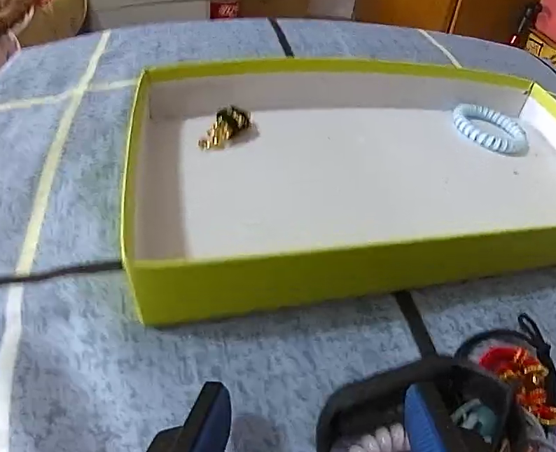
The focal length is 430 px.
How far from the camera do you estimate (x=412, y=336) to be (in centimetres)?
15.3

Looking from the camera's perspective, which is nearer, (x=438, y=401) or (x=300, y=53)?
(x=438, y=401)

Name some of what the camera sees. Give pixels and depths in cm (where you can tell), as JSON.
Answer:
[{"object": "black band", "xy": [344, 415]}, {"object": "yellow-green tray", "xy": [379, 268], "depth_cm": 15.0}, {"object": "light-blue coil band", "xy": [491, 129]}]

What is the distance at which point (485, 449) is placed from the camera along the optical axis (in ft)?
0.25

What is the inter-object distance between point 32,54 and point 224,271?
1.104 ft

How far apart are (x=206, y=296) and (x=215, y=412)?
0.155 feet

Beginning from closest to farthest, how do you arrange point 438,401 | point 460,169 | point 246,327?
point 438,401 → point 246,327 → point 460,169

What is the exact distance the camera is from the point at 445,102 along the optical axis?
0.910 feet

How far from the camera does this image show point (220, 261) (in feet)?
0.43

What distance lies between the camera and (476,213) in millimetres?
204

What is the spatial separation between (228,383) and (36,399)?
6.9 centimetres

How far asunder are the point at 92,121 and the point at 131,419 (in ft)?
0.61

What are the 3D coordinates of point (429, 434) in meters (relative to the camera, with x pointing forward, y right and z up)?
(0.086, 0.035, -0.048)

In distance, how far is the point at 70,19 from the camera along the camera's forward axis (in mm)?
1022

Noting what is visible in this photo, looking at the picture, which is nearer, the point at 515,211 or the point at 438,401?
the point at 438,401

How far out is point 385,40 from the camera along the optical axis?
1.195ft

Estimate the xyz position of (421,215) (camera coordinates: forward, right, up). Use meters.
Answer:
(0.199, 0.068, 0.006)

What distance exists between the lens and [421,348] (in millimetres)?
149
